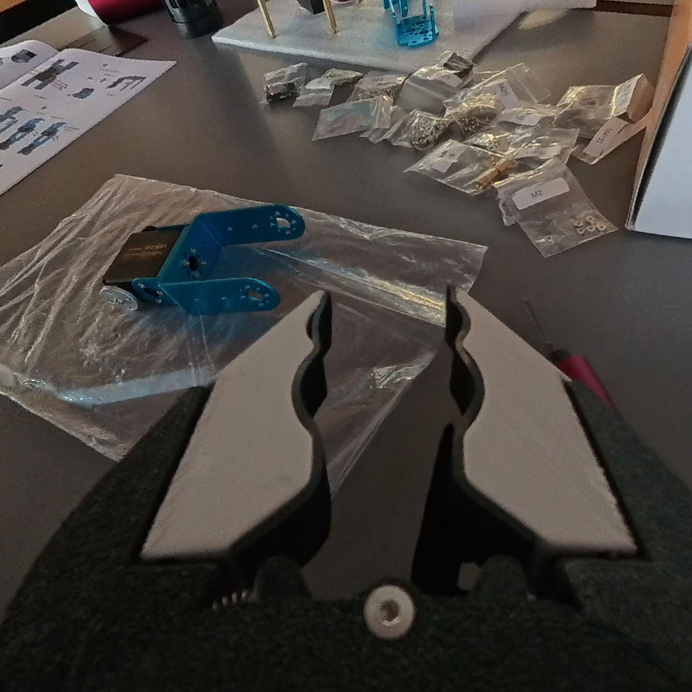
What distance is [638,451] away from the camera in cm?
7.2

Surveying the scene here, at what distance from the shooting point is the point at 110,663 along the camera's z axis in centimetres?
5.5

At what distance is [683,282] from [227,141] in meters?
0.33

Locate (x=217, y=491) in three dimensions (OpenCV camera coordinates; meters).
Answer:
(-0.020, 0.024, 0.074)

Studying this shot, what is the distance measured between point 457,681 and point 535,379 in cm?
6.0

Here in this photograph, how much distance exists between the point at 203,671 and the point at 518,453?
0.179 feet

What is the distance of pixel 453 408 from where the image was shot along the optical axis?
0.18 meters

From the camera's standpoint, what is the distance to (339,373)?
205 mm

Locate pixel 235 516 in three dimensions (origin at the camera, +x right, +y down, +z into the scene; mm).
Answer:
(-16, 26, 70)

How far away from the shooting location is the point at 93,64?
1.746 feet

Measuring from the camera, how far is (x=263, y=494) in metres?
0.07

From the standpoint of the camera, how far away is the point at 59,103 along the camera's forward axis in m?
0.49

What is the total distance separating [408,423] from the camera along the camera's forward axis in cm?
18.1

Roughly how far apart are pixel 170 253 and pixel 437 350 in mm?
159

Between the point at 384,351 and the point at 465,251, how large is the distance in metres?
0.07

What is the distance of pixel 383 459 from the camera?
0.18 meters

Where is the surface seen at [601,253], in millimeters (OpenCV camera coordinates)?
(129, -45, 200)
